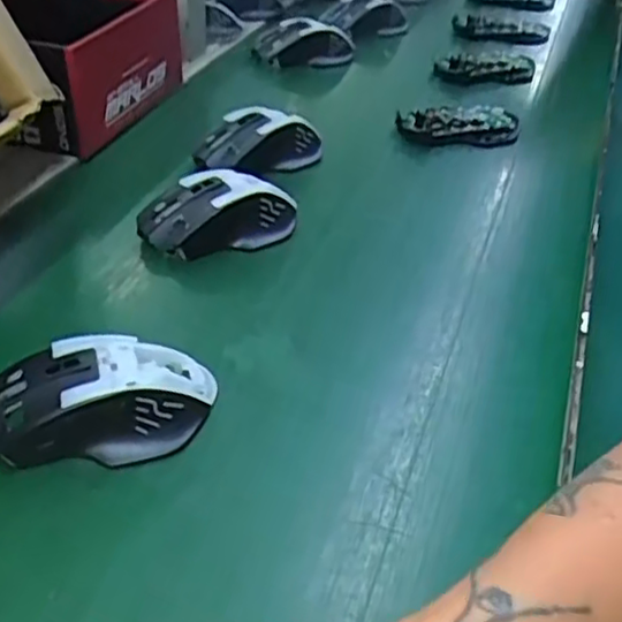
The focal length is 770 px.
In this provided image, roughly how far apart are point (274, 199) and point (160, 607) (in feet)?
0.98

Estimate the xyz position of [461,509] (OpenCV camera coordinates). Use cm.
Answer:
(7.1, 9.4, 36.3)

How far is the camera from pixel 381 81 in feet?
2.63

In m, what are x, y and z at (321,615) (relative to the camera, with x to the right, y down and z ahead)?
(0.005, 0.126, 0.316)

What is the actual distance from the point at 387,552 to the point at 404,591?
0.77 inches

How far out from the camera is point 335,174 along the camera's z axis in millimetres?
623

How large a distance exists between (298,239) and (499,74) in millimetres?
380

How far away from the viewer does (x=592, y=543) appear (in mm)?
274

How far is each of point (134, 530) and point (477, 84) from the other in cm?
59.6

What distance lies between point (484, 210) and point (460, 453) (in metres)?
0.26

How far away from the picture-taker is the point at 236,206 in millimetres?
507

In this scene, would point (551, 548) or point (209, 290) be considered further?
point (209, 290)

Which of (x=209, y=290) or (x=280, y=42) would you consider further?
(x=280, y=42)

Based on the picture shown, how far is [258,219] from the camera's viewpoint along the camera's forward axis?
521 millimetres

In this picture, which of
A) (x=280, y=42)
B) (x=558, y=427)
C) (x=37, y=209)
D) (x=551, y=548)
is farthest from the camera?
(x=280, y=42)

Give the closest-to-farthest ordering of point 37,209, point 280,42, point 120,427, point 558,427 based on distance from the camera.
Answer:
point 120,427 → point 558,427 → point 37,209 → point 280,42

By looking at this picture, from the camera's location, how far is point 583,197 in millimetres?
900

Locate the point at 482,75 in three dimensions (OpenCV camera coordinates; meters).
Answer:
(0.174, -0.240, 0.785)

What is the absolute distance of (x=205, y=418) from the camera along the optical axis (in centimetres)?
39.0

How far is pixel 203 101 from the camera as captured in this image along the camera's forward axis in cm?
77.8

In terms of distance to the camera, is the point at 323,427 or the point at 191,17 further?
the point at 191,17

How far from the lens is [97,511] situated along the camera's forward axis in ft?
1.11

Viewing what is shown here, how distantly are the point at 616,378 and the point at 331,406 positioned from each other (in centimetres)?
17.3
